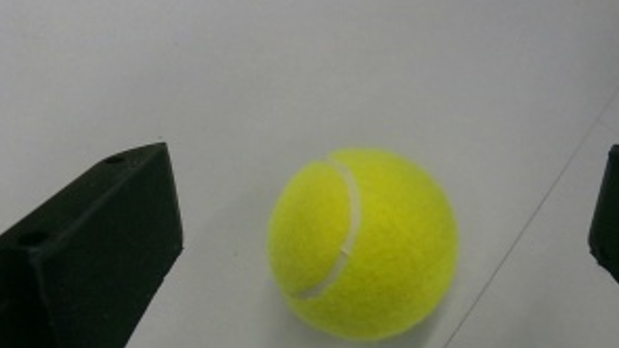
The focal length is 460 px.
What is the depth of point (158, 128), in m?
0.21
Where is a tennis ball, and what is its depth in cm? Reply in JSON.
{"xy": [361, 233], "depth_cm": 13.1}
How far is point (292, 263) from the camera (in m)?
0.14
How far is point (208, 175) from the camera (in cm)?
20.1
